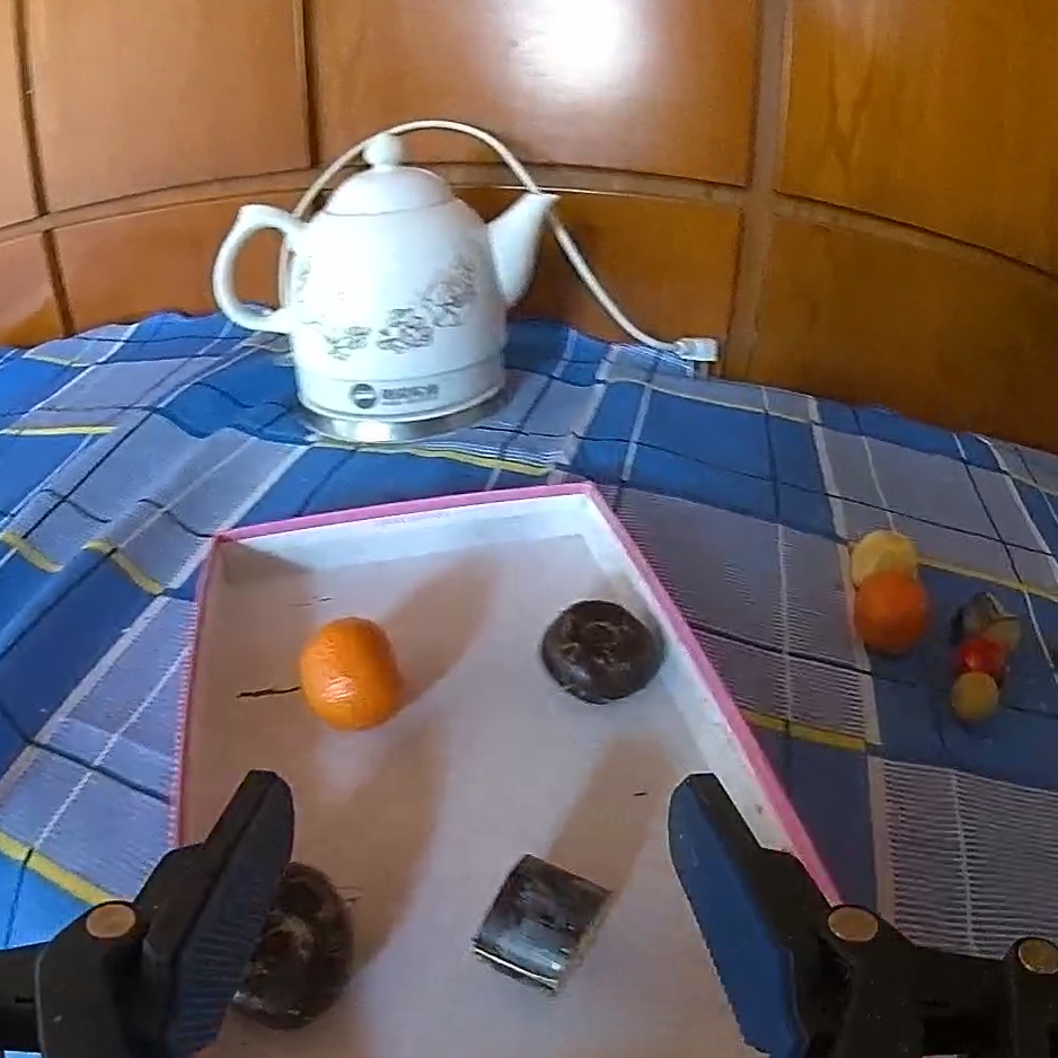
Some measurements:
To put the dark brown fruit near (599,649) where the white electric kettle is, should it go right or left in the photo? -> Left
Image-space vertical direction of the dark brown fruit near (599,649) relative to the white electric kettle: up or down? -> Down
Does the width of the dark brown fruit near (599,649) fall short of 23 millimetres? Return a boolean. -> False
